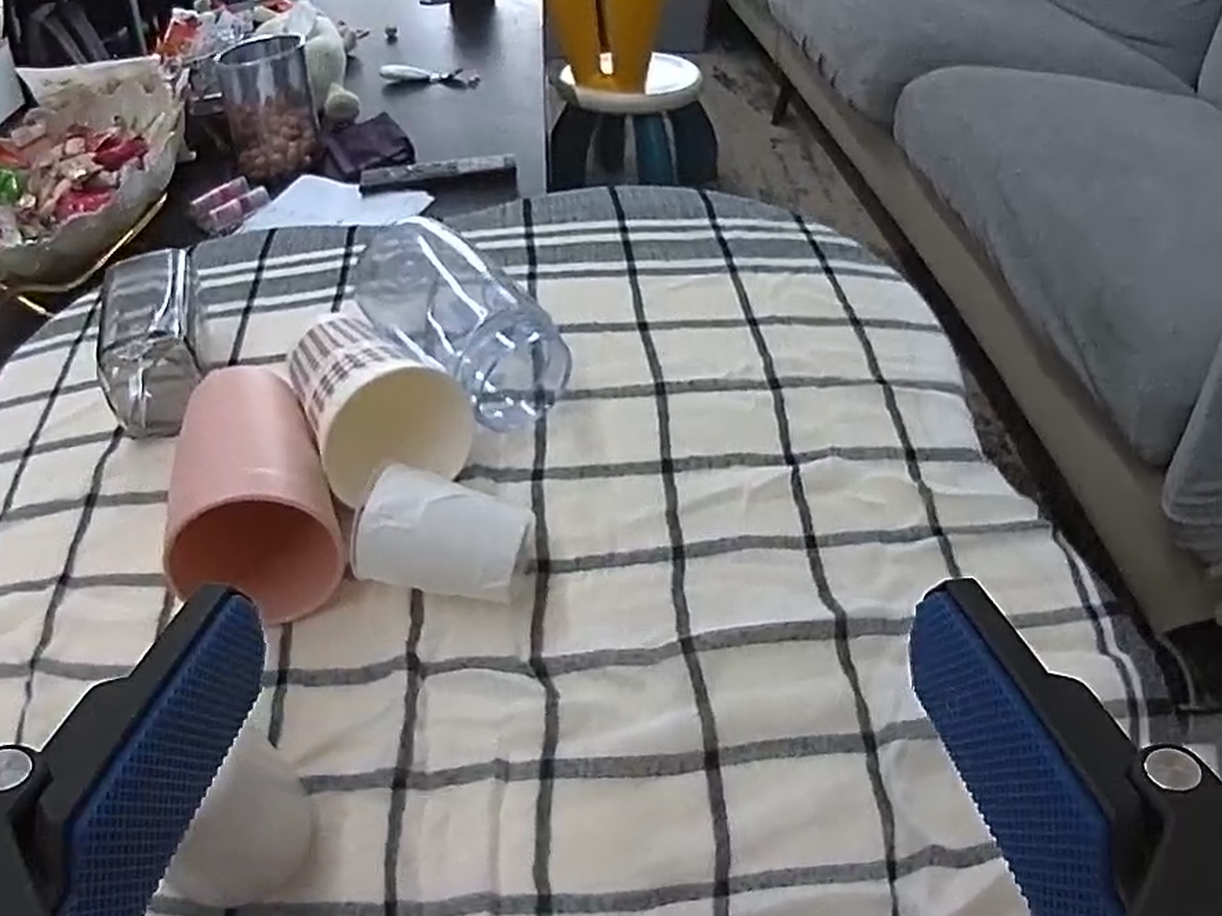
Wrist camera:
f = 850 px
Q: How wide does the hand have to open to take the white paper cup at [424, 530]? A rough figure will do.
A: 4 cm.
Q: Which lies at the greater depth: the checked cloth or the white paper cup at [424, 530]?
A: The white paper cup.
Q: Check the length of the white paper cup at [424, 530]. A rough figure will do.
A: 7 cm.
